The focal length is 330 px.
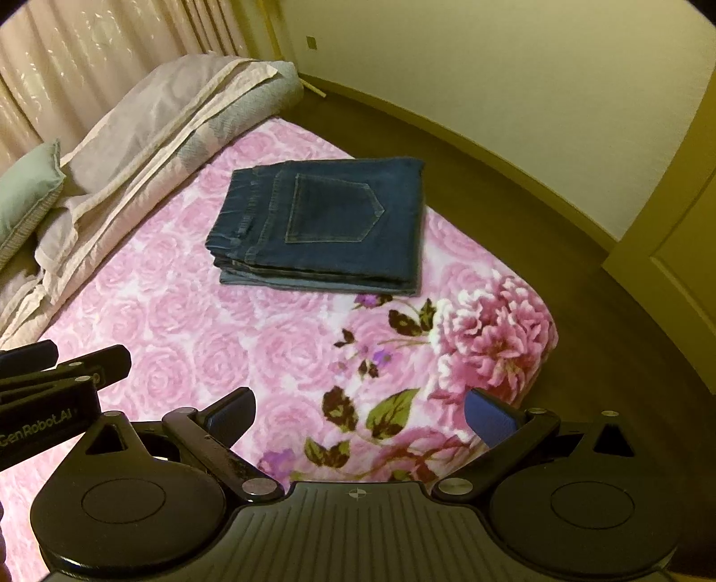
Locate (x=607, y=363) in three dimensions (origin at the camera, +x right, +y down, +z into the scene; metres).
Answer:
(0.833, 0.177, 0.878)

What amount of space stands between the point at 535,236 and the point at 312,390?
3.552 feet

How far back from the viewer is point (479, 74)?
96.4 cm

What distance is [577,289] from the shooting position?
1007 mm

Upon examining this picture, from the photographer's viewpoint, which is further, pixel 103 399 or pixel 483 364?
pixel 103 399

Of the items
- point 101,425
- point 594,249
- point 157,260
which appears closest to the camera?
point 101,425

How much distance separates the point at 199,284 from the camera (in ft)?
1.749

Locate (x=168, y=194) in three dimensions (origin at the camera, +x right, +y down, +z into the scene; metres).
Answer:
(-0.448, -0.274, 0.668)

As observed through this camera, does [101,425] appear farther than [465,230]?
No

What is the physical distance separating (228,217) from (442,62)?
1.150m

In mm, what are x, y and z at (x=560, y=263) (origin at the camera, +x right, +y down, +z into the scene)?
(743, -172, 1060)

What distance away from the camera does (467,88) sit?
3.465 ft

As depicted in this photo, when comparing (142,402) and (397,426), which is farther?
(142,402)

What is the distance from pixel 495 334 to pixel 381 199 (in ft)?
0.850

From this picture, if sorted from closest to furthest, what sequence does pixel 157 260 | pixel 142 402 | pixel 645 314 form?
pixel 142 402 < pixel 157 260 < pixel 645 314

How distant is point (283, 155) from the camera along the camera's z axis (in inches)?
25.31

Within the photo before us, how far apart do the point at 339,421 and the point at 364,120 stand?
62.48 inches

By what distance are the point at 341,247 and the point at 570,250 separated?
104.5 centimetres

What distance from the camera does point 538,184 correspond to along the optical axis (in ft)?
3.723

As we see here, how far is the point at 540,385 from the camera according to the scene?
0.890 meters

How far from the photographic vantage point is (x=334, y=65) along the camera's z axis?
1.483 meters

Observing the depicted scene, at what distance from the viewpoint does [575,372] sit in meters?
0.888

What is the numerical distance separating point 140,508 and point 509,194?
1436mm
